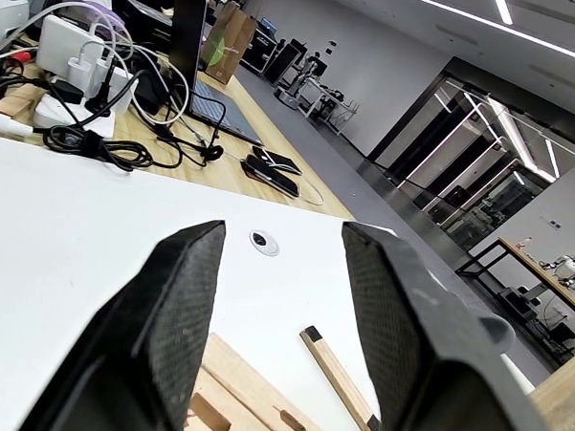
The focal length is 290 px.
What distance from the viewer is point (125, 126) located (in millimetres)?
514

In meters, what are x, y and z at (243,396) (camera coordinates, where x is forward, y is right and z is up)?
(0.238, -0.037, -0.150)

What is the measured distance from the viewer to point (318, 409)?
11.84 inches

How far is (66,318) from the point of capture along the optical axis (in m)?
0.227

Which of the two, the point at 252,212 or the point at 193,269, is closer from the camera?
the point at 193,269

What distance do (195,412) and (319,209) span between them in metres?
0.605

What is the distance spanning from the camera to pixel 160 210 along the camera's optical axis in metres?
0.386

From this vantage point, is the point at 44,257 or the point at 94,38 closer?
the point at 44,257

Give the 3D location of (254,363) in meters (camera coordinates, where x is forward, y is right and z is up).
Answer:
(0.296, -0.034, -0.153)

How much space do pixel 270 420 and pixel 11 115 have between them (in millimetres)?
455

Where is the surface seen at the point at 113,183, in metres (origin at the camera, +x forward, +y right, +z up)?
(0.372, -0.223, 0.040)

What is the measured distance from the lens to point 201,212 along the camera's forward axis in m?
0.439

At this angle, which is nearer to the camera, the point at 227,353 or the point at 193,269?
the point at 193,269

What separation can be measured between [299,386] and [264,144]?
73.9 cm

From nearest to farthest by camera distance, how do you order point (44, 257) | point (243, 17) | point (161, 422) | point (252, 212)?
1. point (161, 422)
2. point (44, 257)
3. point (252, 212)
4. point (243, 17)

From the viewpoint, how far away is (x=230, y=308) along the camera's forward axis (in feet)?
1.086

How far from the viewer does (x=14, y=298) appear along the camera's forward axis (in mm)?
216

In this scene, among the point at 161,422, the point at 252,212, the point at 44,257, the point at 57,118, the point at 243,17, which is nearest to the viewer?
the point at 161,422

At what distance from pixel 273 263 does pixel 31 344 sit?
11.66 inches

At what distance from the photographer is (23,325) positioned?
0.679 ft

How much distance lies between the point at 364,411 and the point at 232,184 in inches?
17.29

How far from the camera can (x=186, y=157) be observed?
1.839 ft

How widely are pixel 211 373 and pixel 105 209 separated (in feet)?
0.728
